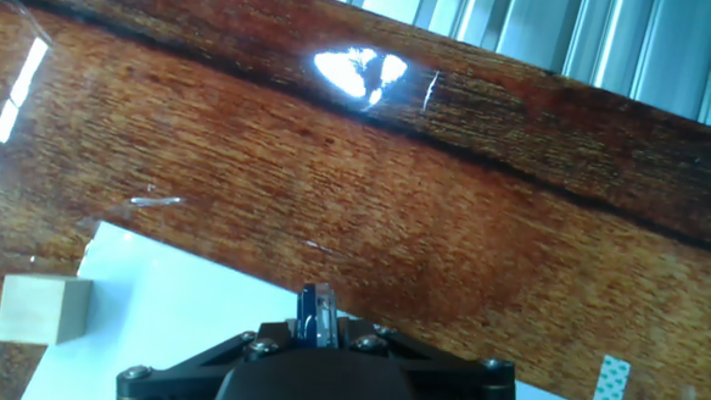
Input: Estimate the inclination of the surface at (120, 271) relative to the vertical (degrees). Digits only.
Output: 90
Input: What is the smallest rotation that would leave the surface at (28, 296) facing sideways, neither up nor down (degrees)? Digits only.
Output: 88
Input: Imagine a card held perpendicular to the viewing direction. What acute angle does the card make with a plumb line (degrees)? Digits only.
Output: 82
